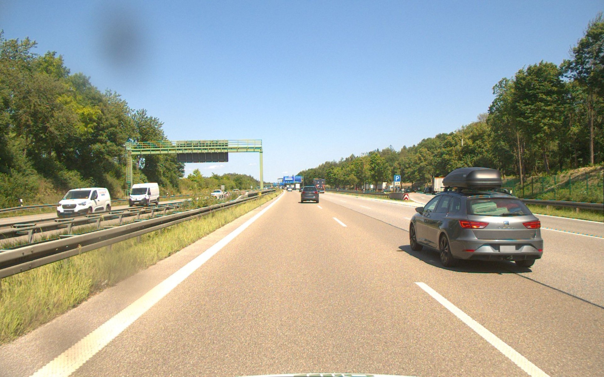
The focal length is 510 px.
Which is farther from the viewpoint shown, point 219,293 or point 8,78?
point 8,78

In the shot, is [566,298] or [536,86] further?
[536,86]

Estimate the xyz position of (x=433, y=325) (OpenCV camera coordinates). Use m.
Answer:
(1.49, 1.56, 5.95)

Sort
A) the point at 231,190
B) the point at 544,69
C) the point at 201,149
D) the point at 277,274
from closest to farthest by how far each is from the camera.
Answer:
the point at 277,274
the point at 231,190
the point at 544,69
the point at 201,149

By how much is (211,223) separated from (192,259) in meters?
7.04

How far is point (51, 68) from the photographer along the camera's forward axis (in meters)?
61.7

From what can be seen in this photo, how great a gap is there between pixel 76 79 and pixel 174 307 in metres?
66.2

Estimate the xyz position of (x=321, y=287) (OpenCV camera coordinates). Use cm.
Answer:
(23, 158, 819)

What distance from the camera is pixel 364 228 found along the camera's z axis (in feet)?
66.7

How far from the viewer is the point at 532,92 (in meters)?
51.8

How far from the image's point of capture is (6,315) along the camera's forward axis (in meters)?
5.36

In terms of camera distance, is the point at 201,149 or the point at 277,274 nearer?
the point at 277,274

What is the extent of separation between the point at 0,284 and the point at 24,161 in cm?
5845

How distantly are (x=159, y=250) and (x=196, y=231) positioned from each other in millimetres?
4436

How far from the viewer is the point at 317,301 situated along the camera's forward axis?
23.2 ft

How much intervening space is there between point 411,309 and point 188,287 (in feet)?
11.6

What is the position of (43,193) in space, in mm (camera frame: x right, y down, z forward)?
(-28726, 874, 55360)

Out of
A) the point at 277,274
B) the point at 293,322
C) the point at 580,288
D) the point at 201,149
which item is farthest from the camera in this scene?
the point at 201,149

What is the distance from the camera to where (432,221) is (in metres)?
11.1

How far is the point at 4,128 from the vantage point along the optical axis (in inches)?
1819

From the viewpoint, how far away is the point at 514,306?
6.89m

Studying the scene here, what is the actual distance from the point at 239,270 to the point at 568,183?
38.6 meters

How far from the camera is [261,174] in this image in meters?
79.2
